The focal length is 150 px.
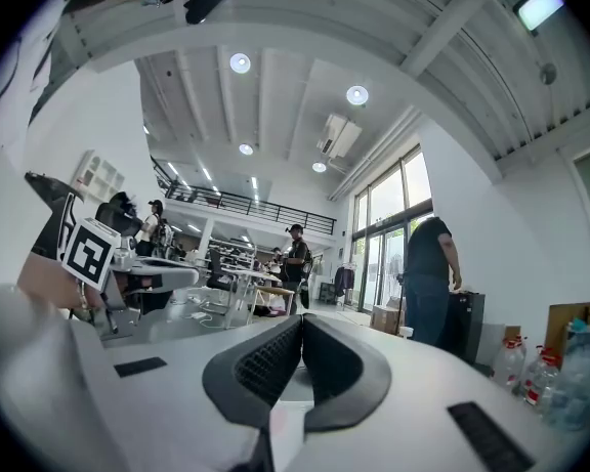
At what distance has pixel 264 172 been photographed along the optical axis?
6.621 meters

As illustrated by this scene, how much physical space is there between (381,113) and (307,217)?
15.581 feet

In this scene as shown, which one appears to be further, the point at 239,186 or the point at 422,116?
the point at 239,186

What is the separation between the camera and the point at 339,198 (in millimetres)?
7004

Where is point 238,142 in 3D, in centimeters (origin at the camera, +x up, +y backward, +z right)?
(441.1, -650.1, -273.8)

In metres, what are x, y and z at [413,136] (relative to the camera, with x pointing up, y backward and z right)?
(2.562, -2.908, 2.986)

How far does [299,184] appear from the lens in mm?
6779

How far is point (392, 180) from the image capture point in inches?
159.09

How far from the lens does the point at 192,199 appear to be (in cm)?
652.8

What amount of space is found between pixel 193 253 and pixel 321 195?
5.927 meters

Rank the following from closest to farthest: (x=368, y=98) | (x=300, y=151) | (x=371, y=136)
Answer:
(x=368, y=98), (x=371, y=136), (x=300, y=151)

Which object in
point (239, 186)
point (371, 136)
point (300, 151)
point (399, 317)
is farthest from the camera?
point (239, 186)

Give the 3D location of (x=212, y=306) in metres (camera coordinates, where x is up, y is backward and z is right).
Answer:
(-1.305, -2.557, -1.541)

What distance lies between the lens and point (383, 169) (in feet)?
14.308

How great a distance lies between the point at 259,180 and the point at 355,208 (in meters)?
4.458

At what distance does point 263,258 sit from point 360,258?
13.924ft

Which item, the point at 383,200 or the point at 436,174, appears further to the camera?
the point at 383,200

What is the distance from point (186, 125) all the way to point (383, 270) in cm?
951.8

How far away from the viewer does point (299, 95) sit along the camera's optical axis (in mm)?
3999

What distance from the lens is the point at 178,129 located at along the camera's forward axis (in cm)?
549.4

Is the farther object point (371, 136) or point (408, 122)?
point (371, 136)

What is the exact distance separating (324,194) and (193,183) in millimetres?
7141

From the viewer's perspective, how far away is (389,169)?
419.9 centimetres
